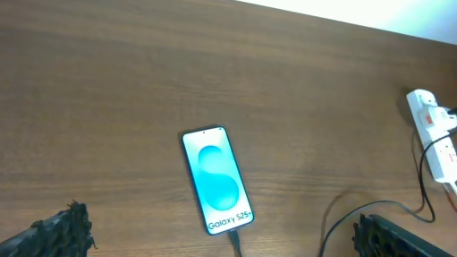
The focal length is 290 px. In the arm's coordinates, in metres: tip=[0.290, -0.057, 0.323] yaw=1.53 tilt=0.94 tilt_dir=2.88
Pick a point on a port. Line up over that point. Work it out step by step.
Port: pixel (232, 234)
Going straight down, the gripper lands at: (153, 256)
Error right in the picture: about 0.110 m
Error up in the picture: about 0.033 m
Picture right, in the arm's axes = (cos(yaw), sin(yaw)) = (cos(1.53), sin(1.53)) = (0.041, 0.999)
Picture up, in the arm's axes = (-sin(yaw), cos(yaw)) = (-0.999, 0.041)
Move = error right * picture right + error up * picture up = 0.110 * (0.041, 0.999) + 0.033 * (-0.999, 0.041) = (-0.028, 0.111) m
Goal = tip + move = (0.290, -0.057) + (-0.028, 0.111) = (0.262, 0.054) m
Distance to move = sqrt((-0.028)^2 + 0.111^2) = 0.114 m
Lined up to begin with (within 0.02 m)? 0.114 >= 0.02, so no
